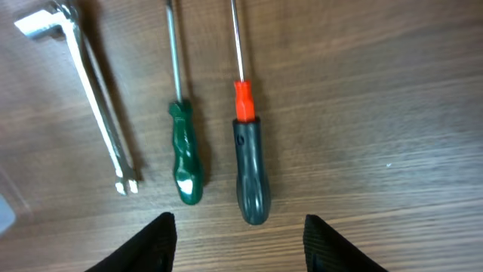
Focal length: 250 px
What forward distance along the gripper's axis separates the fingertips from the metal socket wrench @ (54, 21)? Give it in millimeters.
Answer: approximately 79 millimeters
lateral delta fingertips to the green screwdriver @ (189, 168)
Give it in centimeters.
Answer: left: 3.3 centimeters
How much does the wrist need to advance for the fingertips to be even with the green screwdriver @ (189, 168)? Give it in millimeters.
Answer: approximately 63 millimeters
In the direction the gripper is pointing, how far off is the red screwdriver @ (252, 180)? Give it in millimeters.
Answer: approximately 55 millimeters
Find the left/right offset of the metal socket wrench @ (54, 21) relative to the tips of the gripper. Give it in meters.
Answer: left: 0.105 meters
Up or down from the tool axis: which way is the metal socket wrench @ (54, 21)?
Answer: up
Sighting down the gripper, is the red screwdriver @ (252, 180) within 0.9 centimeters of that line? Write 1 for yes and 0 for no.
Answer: 0
